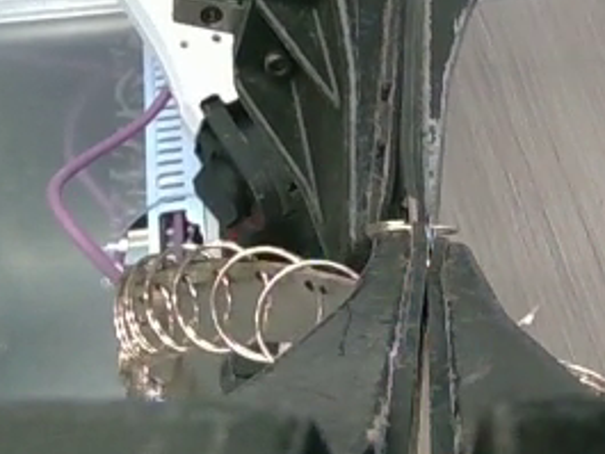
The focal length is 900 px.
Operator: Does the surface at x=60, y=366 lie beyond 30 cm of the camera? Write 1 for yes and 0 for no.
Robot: 1
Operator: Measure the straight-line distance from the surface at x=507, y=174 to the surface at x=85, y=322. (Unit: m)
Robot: 0.308 m
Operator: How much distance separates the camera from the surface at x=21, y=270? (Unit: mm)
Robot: 623 mm
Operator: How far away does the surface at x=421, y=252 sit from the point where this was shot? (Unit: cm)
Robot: 13.6 cm
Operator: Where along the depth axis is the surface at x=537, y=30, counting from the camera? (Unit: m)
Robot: 0.740 m
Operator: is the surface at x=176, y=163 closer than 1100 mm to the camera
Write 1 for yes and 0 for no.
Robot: 1
